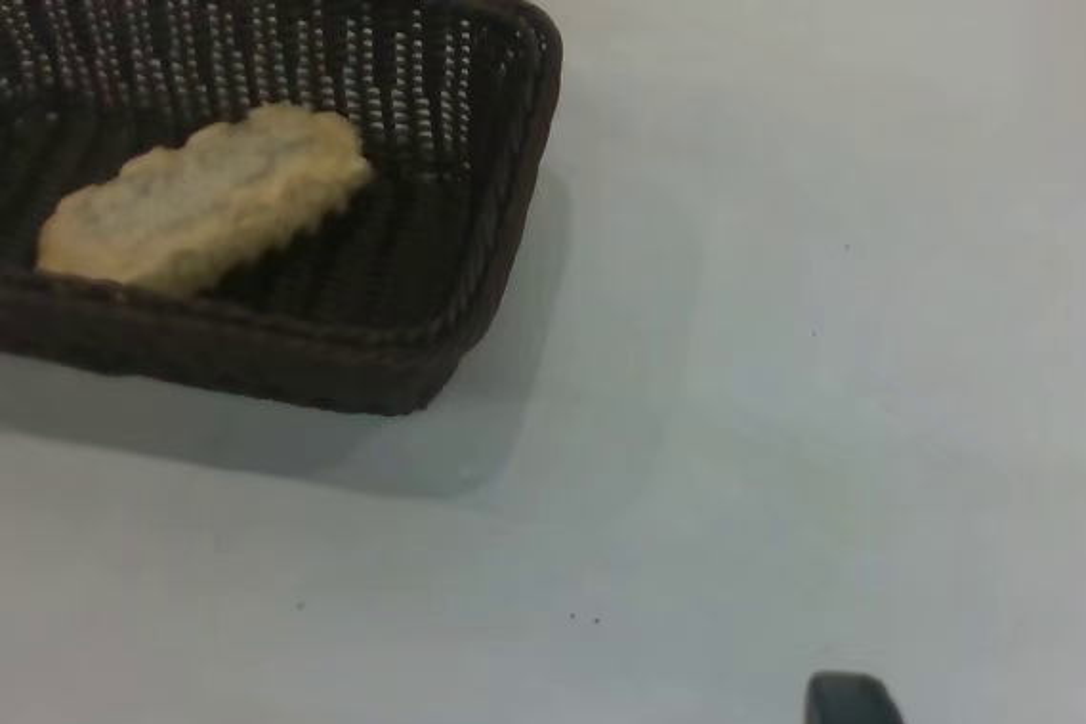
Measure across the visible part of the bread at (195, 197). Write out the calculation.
Real span ≈ 6.1 cm
Edge pixels: (172, 150), (230, 268)
Apparent span = √((230 − 172)² + (268 − 150)²) = 131 px
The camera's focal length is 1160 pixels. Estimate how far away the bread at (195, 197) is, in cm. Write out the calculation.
Distance from the camera = focal length × real span / apparent span = 1160 × 6.1 / 131 = 54.0 cm
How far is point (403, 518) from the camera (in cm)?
48.2
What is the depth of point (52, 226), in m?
0.489
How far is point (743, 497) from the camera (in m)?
0.492
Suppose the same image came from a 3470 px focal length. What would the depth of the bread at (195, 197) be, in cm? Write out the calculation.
Distance from the camera = focal length × real span / apparent span = 3470 × 6.1 / 131 = 161.6 cm
